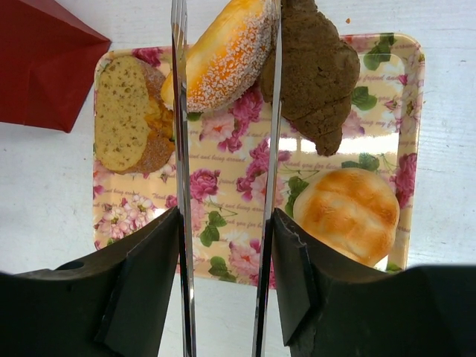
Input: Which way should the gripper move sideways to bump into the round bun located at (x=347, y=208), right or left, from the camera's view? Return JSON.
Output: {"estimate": "right"}
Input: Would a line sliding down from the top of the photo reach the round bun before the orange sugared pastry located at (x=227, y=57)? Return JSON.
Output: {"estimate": "no"}
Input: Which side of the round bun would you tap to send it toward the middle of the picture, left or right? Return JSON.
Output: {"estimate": "right"}
